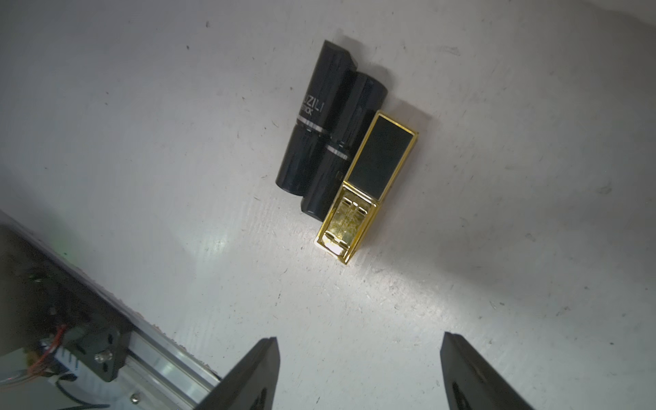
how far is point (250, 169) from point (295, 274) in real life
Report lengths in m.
~0.075 meters
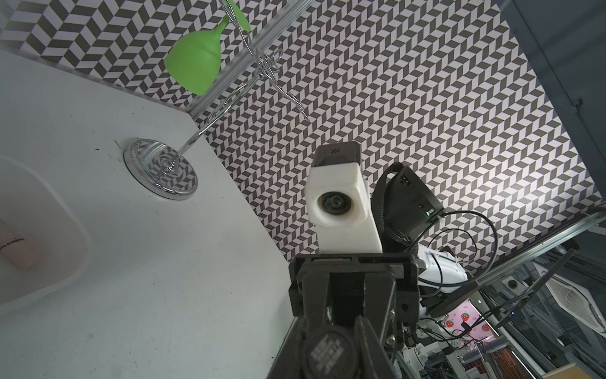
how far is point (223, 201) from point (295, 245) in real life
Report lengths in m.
~0.298 meters
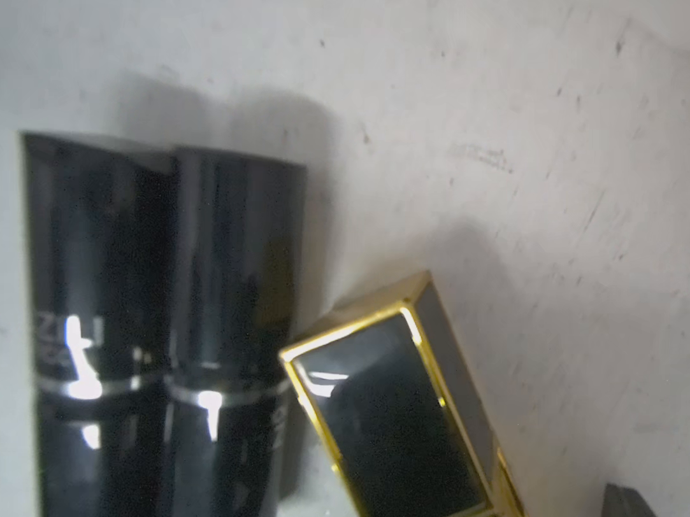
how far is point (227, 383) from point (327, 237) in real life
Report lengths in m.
~0.031 meters
